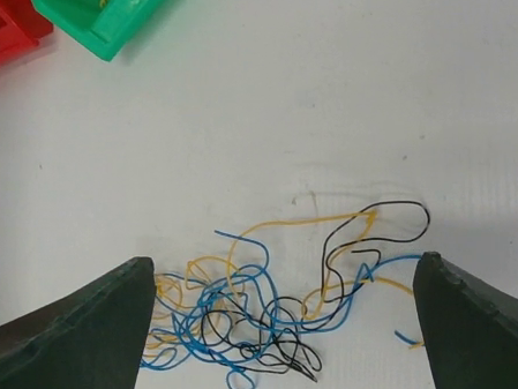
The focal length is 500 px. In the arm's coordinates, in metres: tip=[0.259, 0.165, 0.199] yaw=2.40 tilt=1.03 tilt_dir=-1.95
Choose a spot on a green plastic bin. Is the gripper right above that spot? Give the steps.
Green plastic bin: at (105, 15)
Spot straight below the gripper: (432, 240)
Gap right in the image ≈ -0.249 m
Gap up in the image ≈ 0.181 m
Image right, in the arm's axes = (cos(yaw), sin(yaw)) = (cos(2.40), sin(2.40)) = (-0.737, 0.675)
Image up, in the arm's axes = (-sin(yaw), cos(yaw)) = (-0.675, -0.737)
Move = gap right × image right + gap up × image up = -0.249 × (-0.737, 0.675) + 0.181 × (-0.675, -0.737) = (0.061, -0.301) m
Target = tip + move = (0.259, 0.165) + (0.061, -0.301) = (0.320, -0.136) m
Distance to move = √(0.061² + (-0.301)²) = 0.307 m
Lined up (within 0.02 m)? 0.307 ≥ 0.02, so no
